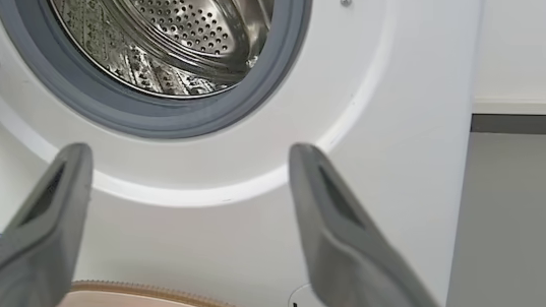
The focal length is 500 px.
[request] Quick one: depth of the spot at pixel (x=153, y=43)?
A: 84.9 cm
B: 149.1 cm
[reply] A
[request] Let me know whether the spot at pixel (x=517, y=259) is farther from the camera than 50 cm.
A: No
B: Yes
[reply] B
[request] The spot at pixel (x=86, y=129) and the spot at pixel (x=509, y=74): how much farther off is the second one?
A: 20.7 cm
B: 47.8 cm
C: 31.4 cm
[reply] B
[request] Can you tell how far the spot at pixel (x=43, y=156) is from the camera?
A: 121.5 cm
B: 58.3 cm
C: 253.3 cm
D: 527.9 cm
[reply] B
[request] The spot at pixel (x=526, y=260) is how far from the camera?
A: 42.5 cm
B: 81.3 cm
C: 11.6 cm
D: 22.2 cm
[reply] B
[request] In this picture, how far from the camera is the spot at pixel (x=170, y=228)?
A: 59.8 cm
B: 126.4 cm
C: 28.3 cm
[reply] A
